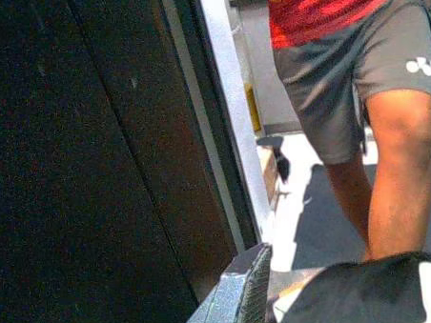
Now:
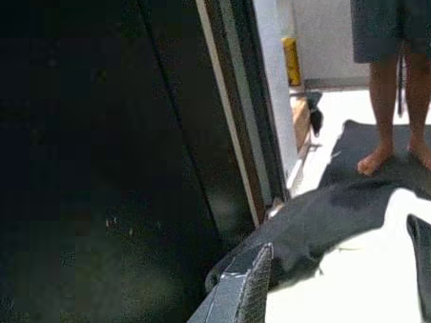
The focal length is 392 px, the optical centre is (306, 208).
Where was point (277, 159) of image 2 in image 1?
[252, 219]
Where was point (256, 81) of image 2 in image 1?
[225, 138]
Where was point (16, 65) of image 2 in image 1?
out of view
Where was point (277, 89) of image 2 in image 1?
[246, 143]
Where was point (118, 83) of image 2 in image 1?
[106, 214]
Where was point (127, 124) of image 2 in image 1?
[119, 264]
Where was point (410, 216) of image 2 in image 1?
out of view
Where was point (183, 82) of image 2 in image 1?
[176, 183]
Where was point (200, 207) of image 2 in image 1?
out of view
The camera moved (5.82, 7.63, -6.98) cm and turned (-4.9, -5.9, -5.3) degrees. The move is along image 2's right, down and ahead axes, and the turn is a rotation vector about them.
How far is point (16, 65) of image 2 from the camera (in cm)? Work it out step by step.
In image 1: out of view, so can't triangulate
Depth by eye ≈ 23.3 cm
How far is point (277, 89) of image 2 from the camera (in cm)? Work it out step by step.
In image 1: (246, 143)
Lens distortion: small
Without the rotation = (246, 143) rotated by (4.9, 5.9, 5.3) degrees = (294, 105)
Disparity in x = 294 - 277 = 17 px
Pixels from centre = 294 - 306 = -12 px
Depth = (focal length * move right - pixels from centre * move ahead) / disparity = (392 * 5.82 - (-12) * (-6.98)) / 17 = (2281.44 - 83.76) / 17 = 2197.68 / 17 = 129.3 cm
